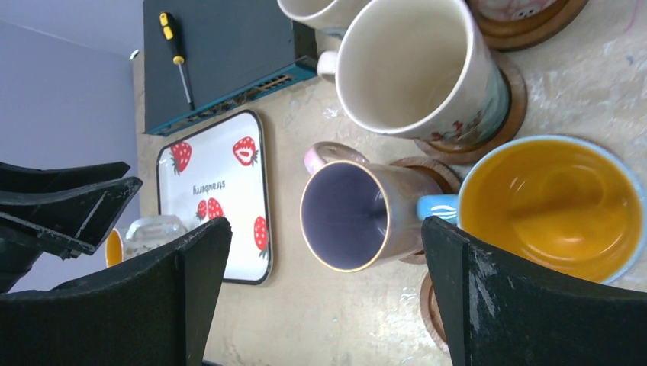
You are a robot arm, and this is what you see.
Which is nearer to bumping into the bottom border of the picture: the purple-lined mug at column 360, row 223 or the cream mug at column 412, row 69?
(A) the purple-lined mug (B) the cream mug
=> A
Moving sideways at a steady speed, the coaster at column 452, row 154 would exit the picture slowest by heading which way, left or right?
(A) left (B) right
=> A
